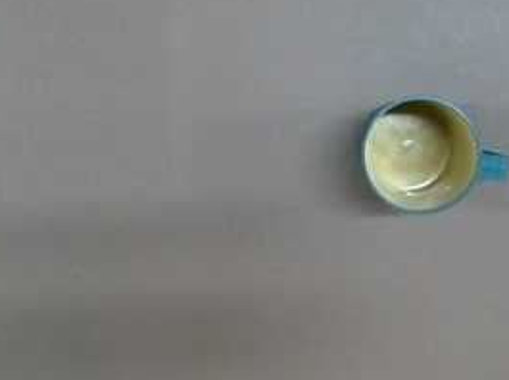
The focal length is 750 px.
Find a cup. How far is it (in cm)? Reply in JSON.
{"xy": [423, 156], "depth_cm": 60.2}
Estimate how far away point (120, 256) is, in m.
0.611
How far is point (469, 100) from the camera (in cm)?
59.9
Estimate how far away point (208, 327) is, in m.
0.617
